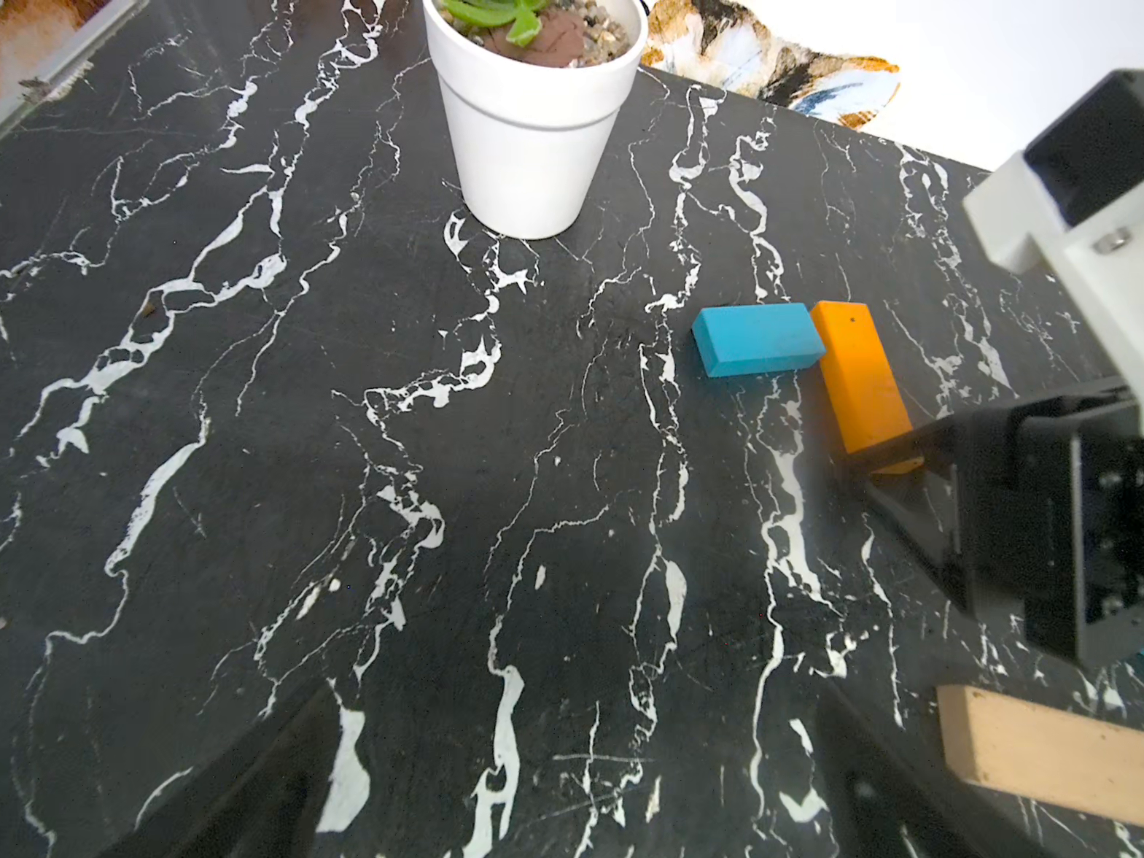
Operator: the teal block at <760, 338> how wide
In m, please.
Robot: 0.033 m
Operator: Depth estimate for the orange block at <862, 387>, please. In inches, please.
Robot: 9.4 in
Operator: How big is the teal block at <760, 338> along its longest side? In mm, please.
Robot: 63 mm
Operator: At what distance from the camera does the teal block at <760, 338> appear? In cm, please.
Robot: 24.1 cm
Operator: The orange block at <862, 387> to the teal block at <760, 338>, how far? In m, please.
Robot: 0.054 m
